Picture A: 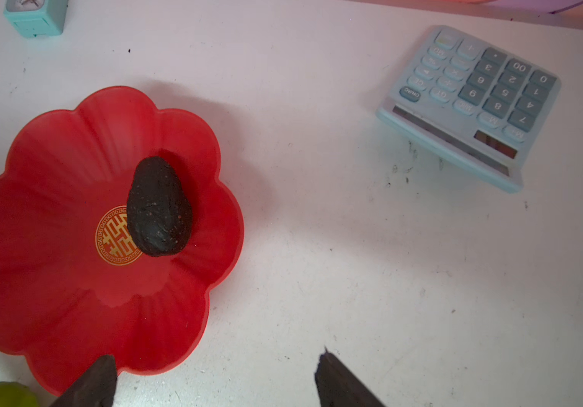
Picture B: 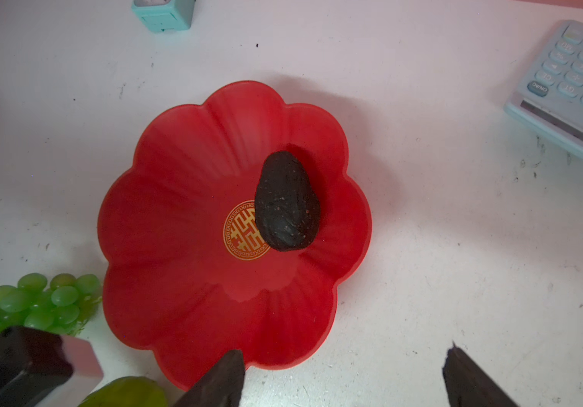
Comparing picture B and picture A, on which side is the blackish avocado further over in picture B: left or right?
right
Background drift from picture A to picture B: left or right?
right
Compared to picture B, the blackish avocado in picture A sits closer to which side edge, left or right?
left
